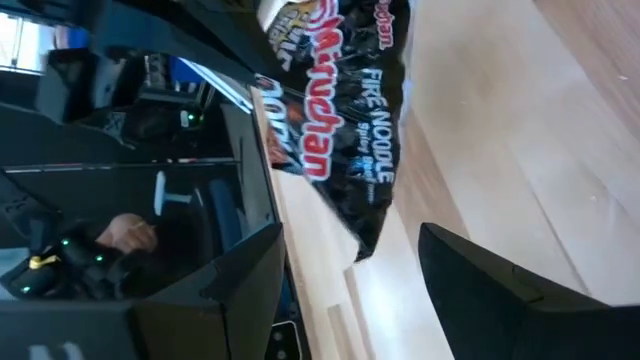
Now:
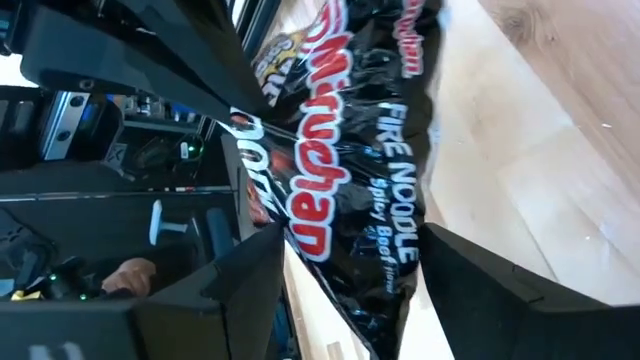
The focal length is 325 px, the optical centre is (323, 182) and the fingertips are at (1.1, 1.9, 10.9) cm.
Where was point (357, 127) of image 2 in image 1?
[347, 87]
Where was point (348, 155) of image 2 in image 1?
[341, 107]
